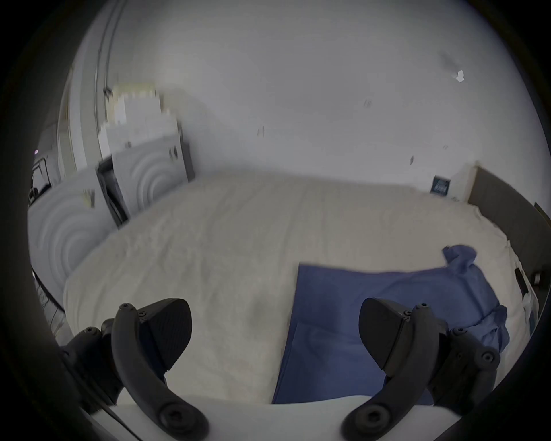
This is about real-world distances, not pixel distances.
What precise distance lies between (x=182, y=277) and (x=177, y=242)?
0.16 m

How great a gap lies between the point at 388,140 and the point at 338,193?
51.7cm

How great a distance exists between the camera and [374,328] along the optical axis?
0.07 metres

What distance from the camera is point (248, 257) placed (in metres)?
0.40

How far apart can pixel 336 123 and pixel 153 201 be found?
3.947 ft

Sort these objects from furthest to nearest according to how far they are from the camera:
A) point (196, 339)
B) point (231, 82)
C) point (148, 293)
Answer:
point (231, 82) > point (148, 293) > point (196, 339)

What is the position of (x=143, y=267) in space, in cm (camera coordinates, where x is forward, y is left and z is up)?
(35.8, 38.7, -13.5)

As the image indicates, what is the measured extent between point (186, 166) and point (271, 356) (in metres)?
1.39

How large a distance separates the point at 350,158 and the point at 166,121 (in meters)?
1.27

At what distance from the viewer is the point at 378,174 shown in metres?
0.86

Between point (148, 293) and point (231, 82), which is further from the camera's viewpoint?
point (231, 82)

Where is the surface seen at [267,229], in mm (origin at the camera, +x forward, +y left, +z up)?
(494, 27, -27)

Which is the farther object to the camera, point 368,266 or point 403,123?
point 403,123

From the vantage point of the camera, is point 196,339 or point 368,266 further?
point 368,266

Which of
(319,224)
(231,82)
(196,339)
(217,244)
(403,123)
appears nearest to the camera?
(196,339)

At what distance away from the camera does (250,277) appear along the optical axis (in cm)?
34.8

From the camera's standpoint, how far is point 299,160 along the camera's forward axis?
3.183 feet

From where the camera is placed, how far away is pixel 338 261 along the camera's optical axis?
0.37 metres

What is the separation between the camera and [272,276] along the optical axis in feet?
1.14

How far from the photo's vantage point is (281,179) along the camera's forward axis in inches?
35.10

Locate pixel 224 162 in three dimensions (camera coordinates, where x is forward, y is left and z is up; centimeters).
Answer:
(111.9, 38.5, 43.8)

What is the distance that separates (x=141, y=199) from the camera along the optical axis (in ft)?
2.43

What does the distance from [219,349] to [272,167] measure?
3.339 ft
